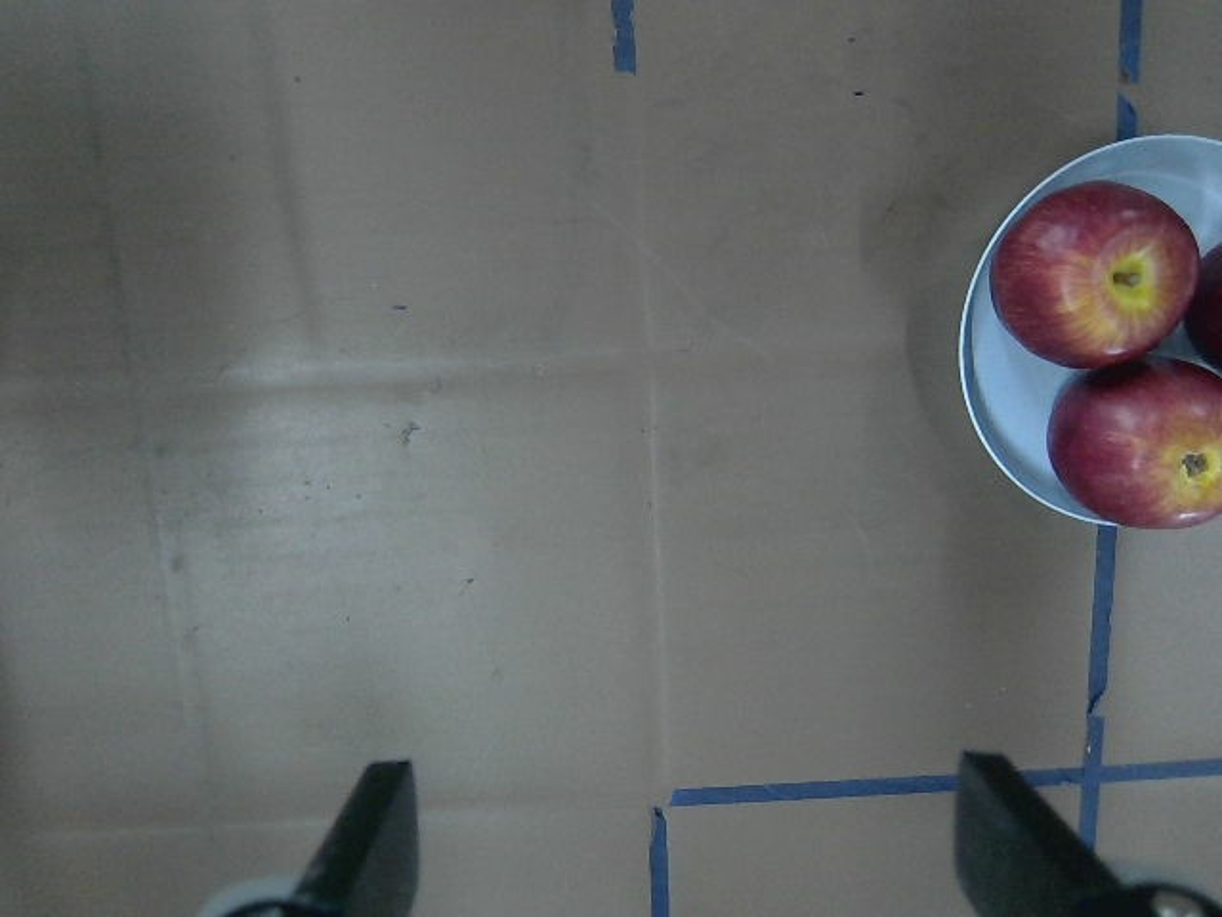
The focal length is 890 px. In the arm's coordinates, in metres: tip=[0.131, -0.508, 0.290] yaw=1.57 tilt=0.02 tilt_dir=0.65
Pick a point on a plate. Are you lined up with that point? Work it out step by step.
Plate: pixel (1012, 386)
Spot straight below the gripper: (635, 505)
Error right in the picture ≈ 0.185 m
Error up in the picture ≈ 0.055 m
Picture right, in the arm's axes = (cos(yaw), sin(yaw)) = (cos(1.57), sin(1.57)) = (0.001, 1.000)
Picture up, in the arm's axes = (-sin(yaw), cos(yaw)) = (-1.000, 0.001)
Move = error right × picture right + error up × picture up = 0.185 × (0.001, 1.000) + 0.055 × (-1.000, 0.001) = (-0.055, 0.185) m
New position = tip + move = (0.131, -0.508) + (-0.055, 0.185) = (0.076, -0.323) m
Length of the move = √((-0.055)² + 0.185²) = 0.193 m
Lined up (within 0.02 m)? 0.193 ≥ 0.02, so no
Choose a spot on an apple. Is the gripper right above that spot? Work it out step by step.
Apple: pixel (1093, 277)
Spot straight below the gripper: (635, 505)
Error right in the picture ≈ 0.187 m
Error up in the picture ≈ 0.102 m
Picture right, in the arm's axes = (cos(yaw), sin(yaw)) = (cos(1.57), sin(1.57)) = (0.001, 1.000)
Picture up, in the arm's axes = (-sin(yaw), cos(yaw)) = (-1.000, 0.001)
Move = error right × picture right + error up × picture up = 0.187 × (0.001, 1.000) + 0.102 × (-1.000, 0.001) = (-0.102, 0.187) m
New position = tip + move = (0.131, -0.508) + (-0.102, 0.187) = (0.029, -0.321) m
Length of the move = √((-0.102)² + 0.187²) = 0.213 m
Lined up (within 0.02 m)? 0.213 ≥ 0.02, so no
